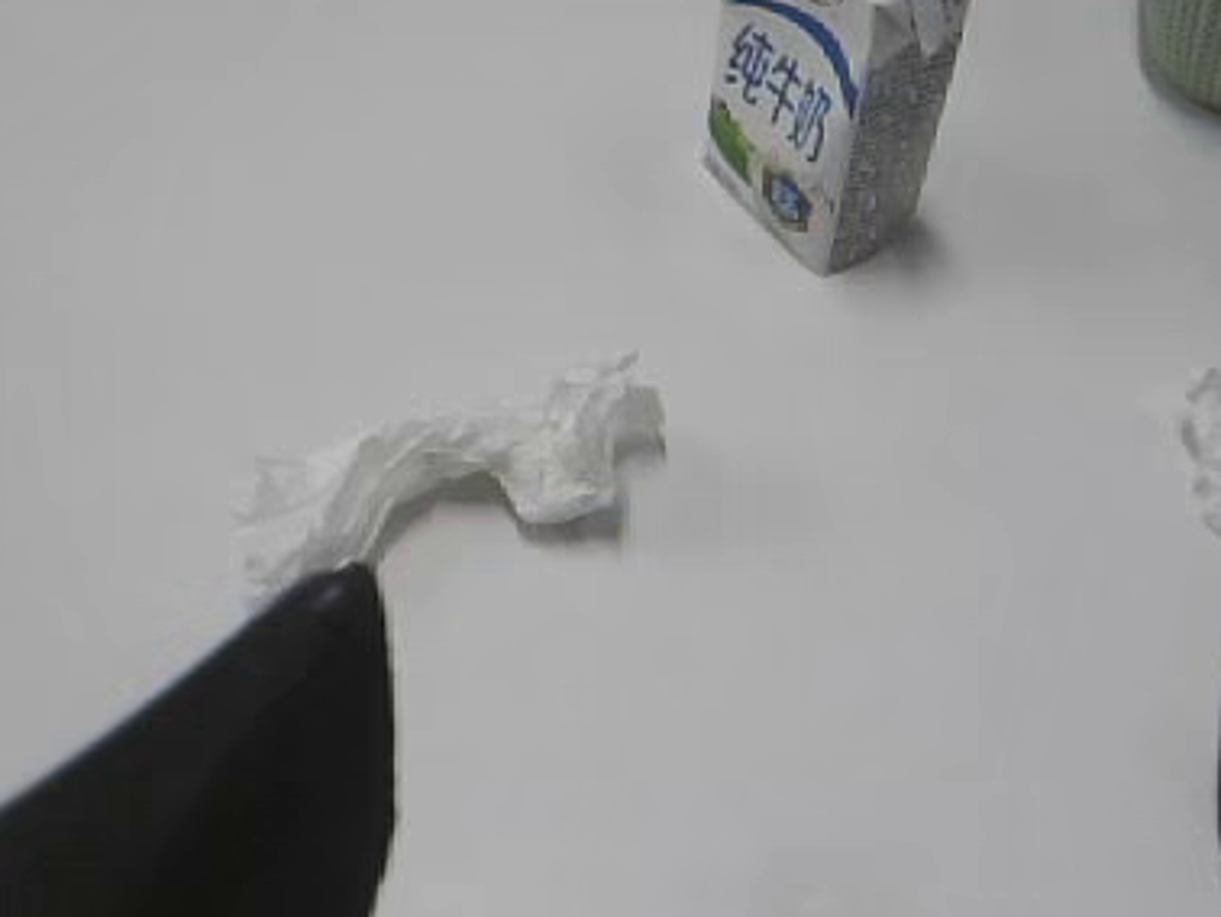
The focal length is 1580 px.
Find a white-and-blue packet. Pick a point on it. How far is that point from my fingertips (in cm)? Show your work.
Where the fingertips would meet: at (802, 681), depth ≈ 12.0 cm
White-and-blue packet: at (838, 69), depth ≈ 42.7 cm
Ahead = object depth - fingertip depth = 42.7 - 12.0 = 30.7 cm
Right of the fingertips ≈ 1.5 cm
Down from the fingertips ≈ -8.4 cm
Distance = sqrt(ahead^2 + right^2 + down^2) = sqrt(30.7^2 + 1.5^2 + (-8.4)^2) = 31.9 cm
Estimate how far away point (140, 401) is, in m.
0.418
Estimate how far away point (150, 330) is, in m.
0.435
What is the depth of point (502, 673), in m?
0.373
